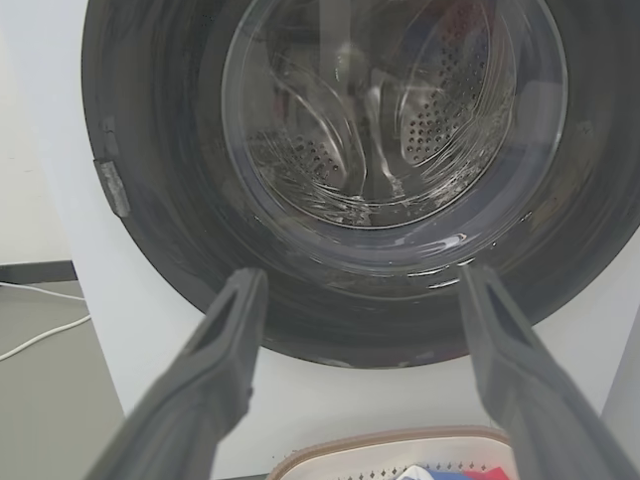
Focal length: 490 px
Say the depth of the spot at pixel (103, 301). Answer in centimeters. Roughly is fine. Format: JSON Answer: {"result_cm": 50}
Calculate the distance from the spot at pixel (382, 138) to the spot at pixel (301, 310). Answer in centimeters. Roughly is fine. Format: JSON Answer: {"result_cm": 18}
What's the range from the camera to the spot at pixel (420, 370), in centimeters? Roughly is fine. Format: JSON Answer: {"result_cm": 56}
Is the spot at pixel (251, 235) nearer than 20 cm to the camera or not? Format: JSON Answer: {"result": false}
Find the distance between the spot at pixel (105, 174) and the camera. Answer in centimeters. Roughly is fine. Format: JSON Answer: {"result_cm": 40}
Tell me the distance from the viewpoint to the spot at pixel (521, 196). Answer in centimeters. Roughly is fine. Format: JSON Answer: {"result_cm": 47}
